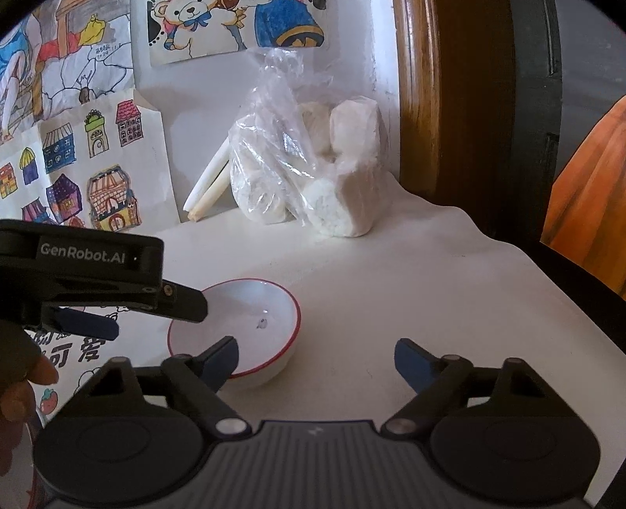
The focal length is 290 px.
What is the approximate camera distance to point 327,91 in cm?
32.7

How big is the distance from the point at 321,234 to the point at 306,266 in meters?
0.063

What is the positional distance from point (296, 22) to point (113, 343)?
0.464 m

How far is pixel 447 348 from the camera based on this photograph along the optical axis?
18.2cm

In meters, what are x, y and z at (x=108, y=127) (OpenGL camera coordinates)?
(-0.280, 0.193, -0.278)

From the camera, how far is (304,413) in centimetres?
15.4

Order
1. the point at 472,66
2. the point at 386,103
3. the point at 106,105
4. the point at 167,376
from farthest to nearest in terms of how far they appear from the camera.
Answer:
the point at 386,103 > the point at 472,66 > the point at 106,105 > the point at 167,376

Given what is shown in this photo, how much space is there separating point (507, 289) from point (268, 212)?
0.916 ft

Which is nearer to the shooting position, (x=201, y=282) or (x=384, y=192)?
(x=201, y=282)

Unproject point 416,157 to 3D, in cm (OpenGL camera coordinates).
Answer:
(14.7, 16.8, -39.0)

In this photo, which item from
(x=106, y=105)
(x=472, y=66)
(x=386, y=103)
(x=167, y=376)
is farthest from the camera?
(x=386, y=103)

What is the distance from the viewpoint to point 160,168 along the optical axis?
1.126 feet

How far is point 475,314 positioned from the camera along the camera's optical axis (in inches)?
7.97

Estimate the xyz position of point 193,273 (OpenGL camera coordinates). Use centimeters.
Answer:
(-12.9, -0.3, -28.4)

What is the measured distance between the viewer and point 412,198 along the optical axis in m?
0.390

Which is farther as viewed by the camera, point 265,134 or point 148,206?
point 148,206

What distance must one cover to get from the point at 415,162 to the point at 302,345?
1.086 ft

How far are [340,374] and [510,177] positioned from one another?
511mm

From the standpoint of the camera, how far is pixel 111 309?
0.244 m

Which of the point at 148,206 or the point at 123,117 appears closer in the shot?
the point at 123,117

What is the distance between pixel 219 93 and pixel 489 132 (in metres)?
0.419

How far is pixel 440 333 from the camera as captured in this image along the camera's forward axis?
7.61 inches

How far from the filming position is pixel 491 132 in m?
0.379
